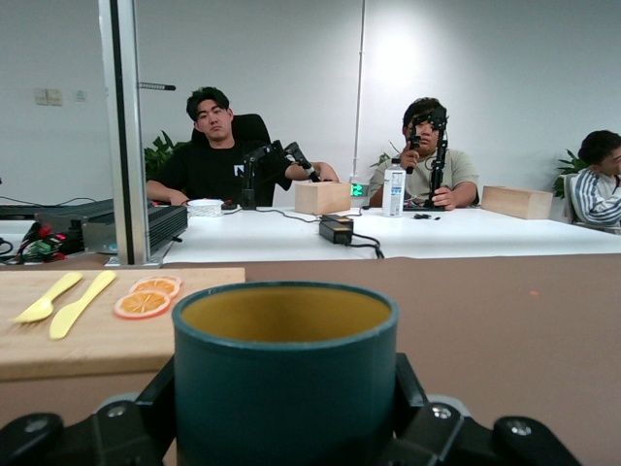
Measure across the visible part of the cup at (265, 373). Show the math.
Actual size ≈ 6.6 cm
Edge pixels: (175, 373), (395, 373)
Apparent size = 395 - 175 = 220 px
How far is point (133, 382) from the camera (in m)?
0.30
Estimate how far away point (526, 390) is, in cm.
31.4
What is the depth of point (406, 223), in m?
1.09
